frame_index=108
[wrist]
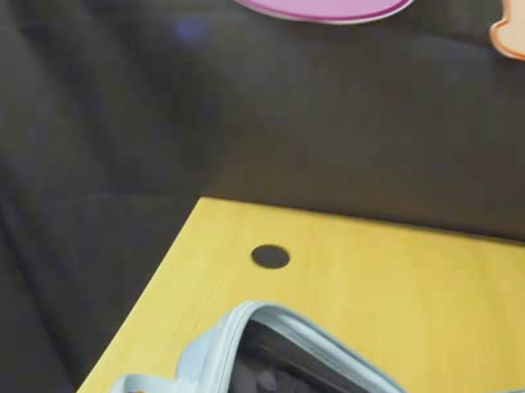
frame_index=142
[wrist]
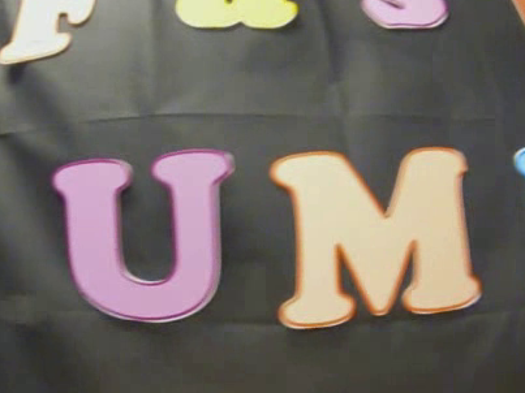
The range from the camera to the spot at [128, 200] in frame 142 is 25 inches.
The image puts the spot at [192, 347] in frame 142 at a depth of 25 inches.
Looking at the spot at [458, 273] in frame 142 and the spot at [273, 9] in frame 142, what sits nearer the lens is the spot at [458, 273] in frame 142.
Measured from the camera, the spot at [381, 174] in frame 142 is 25 inches away.
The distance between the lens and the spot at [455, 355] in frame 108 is 17 inches.
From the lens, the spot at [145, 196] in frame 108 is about 27 inches away.
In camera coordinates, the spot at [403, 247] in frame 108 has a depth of 24 inches.
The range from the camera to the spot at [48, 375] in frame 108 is 28 inches.
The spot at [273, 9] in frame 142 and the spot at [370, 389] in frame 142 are 30 inches apart.
